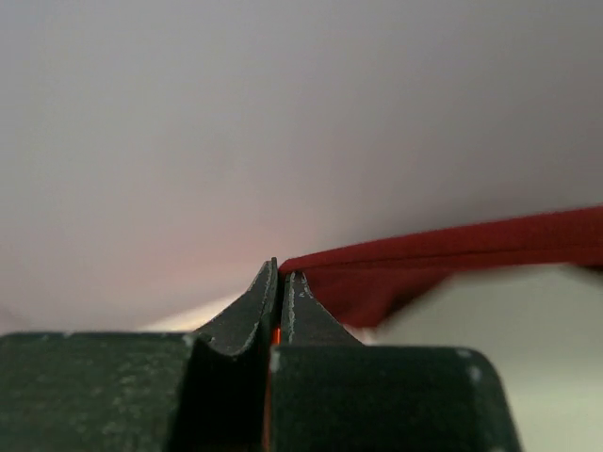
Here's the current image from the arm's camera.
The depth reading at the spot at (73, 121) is 22.0cm.
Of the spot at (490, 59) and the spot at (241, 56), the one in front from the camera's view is the spot at (241, 56).
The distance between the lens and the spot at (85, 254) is 33.0cm.
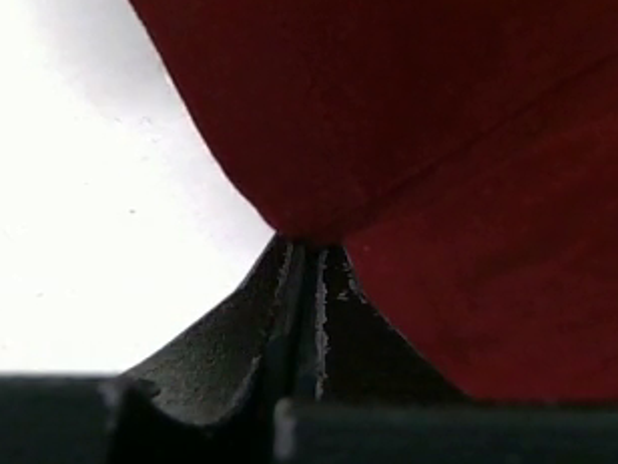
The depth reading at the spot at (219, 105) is 15.6cm.
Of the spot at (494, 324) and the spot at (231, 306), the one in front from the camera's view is the spot at (231, 306).
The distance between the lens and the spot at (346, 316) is 10.1cm.
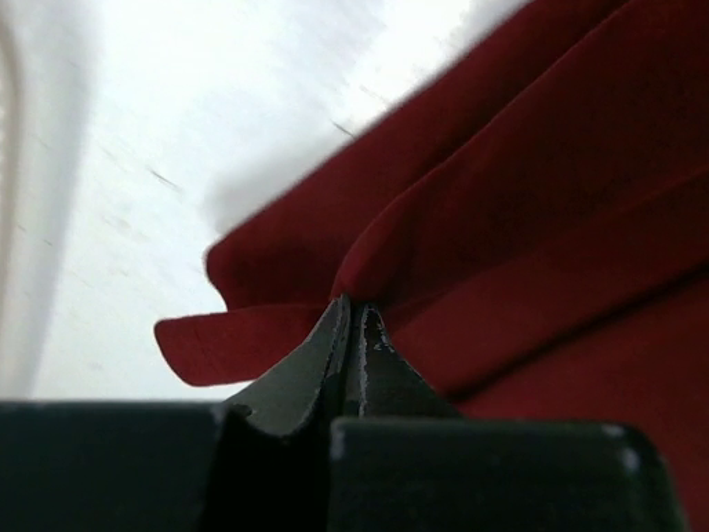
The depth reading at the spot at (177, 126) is 21.0cm.
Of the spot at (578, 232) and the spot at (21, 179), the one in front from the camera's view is the spot at (578, 232).
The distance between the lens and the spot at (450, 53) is 16.4cm.
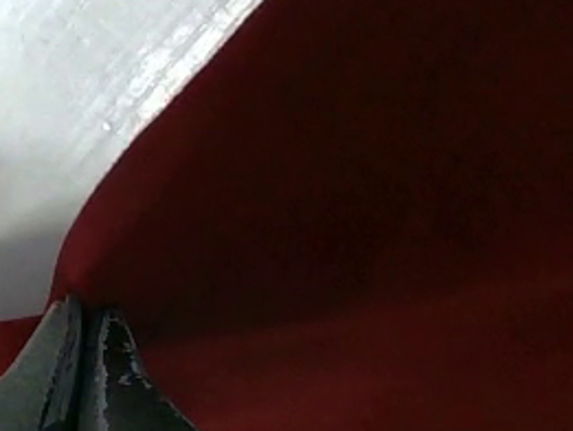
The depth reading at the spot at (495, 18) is 14.5cm.
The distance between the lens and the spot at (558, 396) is 17.7cm.
